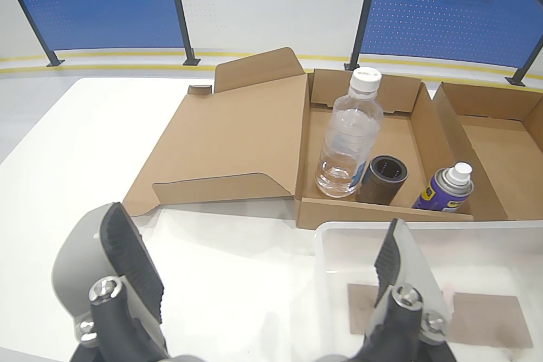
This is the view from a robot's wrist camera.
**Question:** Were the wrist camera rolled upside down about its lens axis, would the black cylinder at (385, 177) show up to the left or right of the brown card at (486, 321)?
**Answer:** right

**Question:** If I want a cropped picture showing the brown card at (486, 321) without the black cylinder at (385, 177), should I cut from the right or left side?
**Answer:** left

